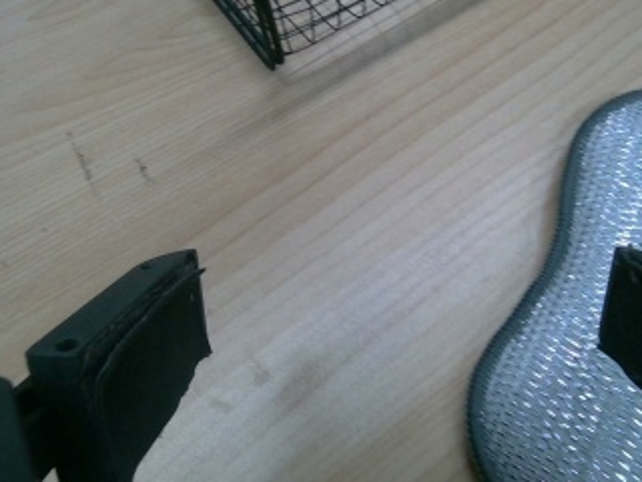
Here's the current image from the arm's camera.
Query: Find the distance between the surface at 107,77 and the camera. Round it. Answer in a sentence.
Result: The camera's distance to the surface at 107,77 comes out to 0.22 m.
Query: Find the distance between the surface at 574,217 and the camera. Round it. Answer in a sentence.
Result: The camera's distance to the surface at 574,217 comes out to 0.16 m.
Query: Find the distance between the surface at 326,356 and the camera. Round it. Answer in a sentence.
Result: The camera's distance to the surface at 326,356 comes out to 0.16 m.
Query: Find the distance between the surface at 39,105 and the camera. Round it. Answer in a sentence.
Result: The camera's distance to the surface at 39,105 comes out to 0.22 m.
